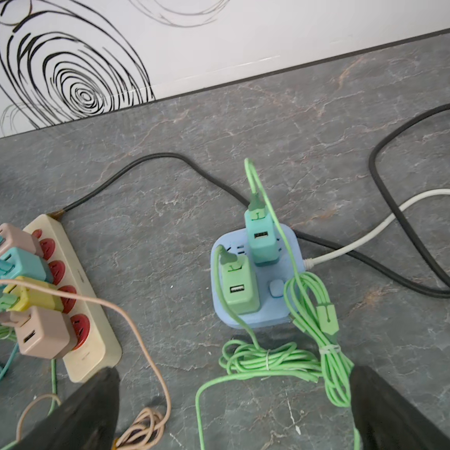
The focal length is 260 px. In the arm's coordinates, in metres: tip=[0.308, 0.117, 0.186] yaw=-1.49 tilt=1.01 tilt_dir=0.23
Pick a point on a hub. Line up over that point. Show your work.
Hub: at (253, 318)
Spot straight below the gripper: (279, 389)
Offset right in the picture ≈ -0.017 m
Offset up in the picture ≈ 0.056 m
Picture right, in the arm's axes = (cos(yaw), sin(yaw)) = (cos(-1.49), sin(-1.49)) = (0.081, -0.997)
Picture up, in the arm's axes = (-sin(yaw), cos(yaw)) = (0.997, 0.081)
Move = offset right × picture right + offset up × picture up = -0.017 × (0.081, -0.997) + 0.056 × (0.997, 0.081) = (0.054, 0.021) m
Target = tip + move = (0.308, 0.117) + (0.054, 0.021) = (0.362, 0.138) m
Length of the move = √(0.054² + 0.021²) = 0.058 m
Lined up before moving (within 0.02 m)? 0.058 ≥ 0.02, so no
